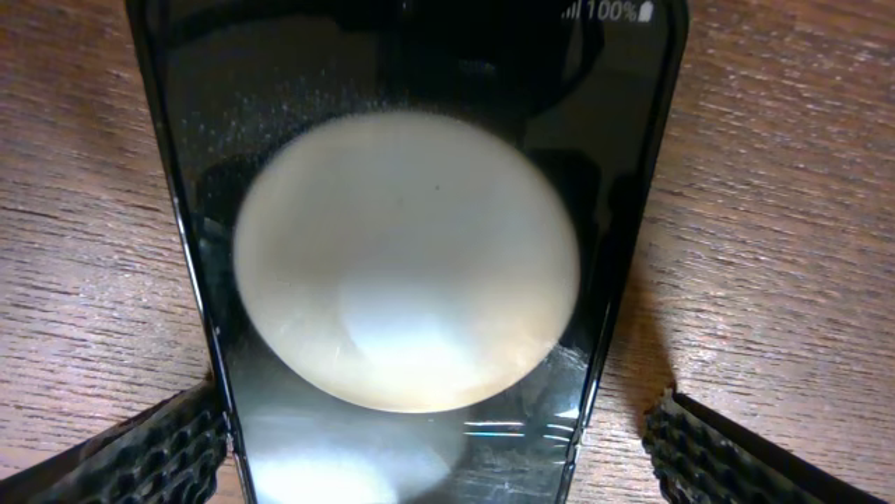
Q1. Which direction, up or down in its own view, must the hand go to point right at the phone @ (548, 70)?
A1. up

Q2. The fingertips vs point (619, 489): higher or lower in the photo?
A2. higher

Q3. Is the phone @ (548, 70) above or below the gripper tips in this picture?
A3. above

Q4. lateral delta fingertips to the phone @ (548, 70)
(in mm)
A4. 16 mm to the right

